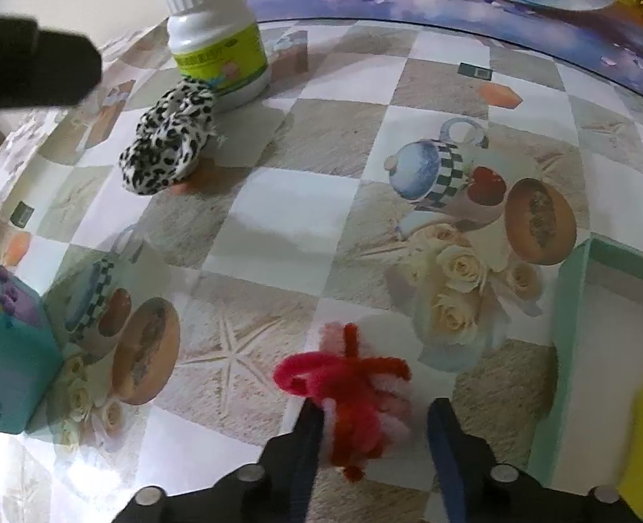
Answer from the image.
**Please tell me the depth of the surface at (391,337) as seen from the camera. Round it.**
I'd estimate 13 cm.

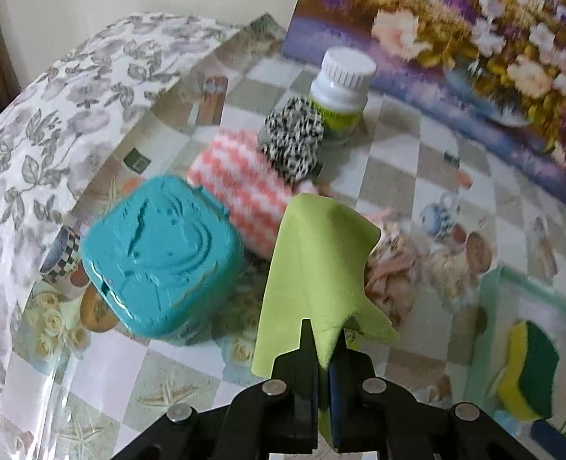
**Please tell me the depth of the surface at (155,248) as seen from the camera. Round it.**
I'd estimate 15 cm.

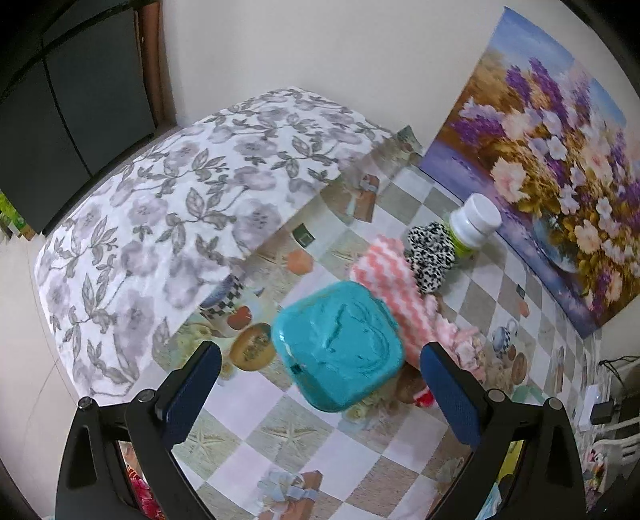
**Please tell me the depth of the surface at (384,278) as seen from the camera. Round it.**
I'd estimate 24 cm.

